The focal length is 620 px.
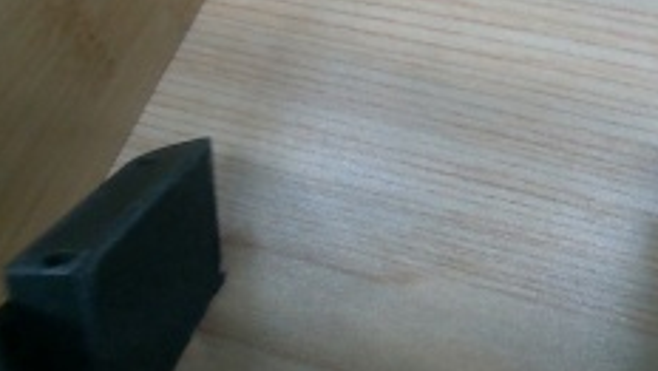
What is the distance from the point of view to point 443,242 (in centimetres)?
10.2

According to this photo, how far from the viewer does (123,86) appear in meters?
0.112

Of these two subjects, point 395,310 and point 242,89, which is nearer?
point 395,310

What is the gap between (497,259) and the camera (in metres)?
0.100

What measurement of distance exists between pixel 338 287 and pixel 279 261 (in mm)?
11

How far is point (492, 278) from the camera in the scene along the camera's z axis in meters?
0.099

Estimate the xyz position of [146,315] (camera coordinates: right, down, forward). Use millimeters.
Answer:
(-20, 15, 72)

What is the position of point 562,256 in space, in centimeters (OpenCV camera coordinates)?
(3.9, 1.2, 9.9)

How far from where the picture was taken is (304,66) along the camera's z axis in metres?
0.120

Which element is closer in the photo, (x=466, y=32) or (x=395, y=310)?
(x=395, y=310)

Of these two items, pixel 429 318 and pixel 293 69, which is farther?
pixel 293 69

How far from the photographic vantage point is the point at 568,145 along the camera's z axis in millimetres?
106

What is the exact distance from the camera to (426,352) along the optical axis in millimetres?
95

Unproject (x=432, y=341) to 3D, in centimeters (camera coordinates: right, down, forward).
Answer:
(1.6, 2.4, 9.6)

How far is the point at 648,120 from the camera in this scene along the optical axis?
0.350 feet

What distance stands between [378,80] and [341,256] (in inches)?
1.38

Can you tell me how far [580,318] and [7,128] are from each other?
0.291 ft

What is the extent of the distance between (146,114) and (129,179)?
0.043 m

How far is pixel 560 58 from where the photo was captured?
11.4cm

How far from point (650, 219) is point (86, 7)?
97 millimetres

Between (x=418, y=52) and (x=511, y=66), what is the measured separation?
18 mm
